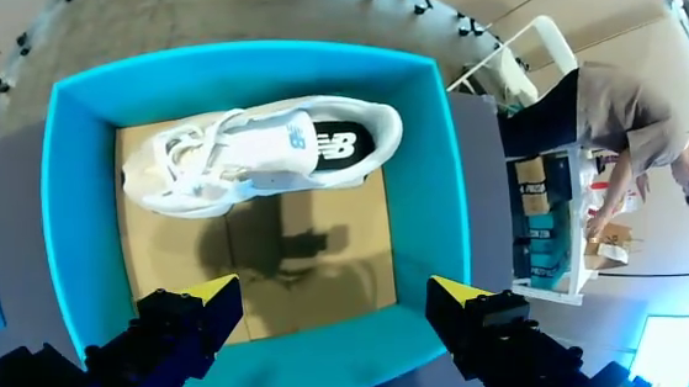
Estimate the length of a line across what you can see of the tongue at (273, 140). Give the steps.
Real size ≈ 8.4 cm
Endpoints: (223, 138), (317, 143)
Size in the image = √((317 - 223)² + (143 - 138)²) = 94 px
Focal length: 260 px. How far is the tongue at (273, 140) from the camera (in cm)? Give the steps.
Distance from the camera = focal length × real size / size in the image = 260 × 8.4 / 94 = 23.2 cm
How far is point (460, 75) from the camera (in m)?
1.55
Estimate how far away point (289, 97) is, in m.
0.28
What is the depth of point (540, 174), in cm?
96.0
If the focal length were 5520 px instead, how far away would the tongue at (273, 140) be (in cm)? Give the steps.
Distance from the camera = focal length × real size / size in the image = 5520 × 8.4 / 94 = 493.3 cm
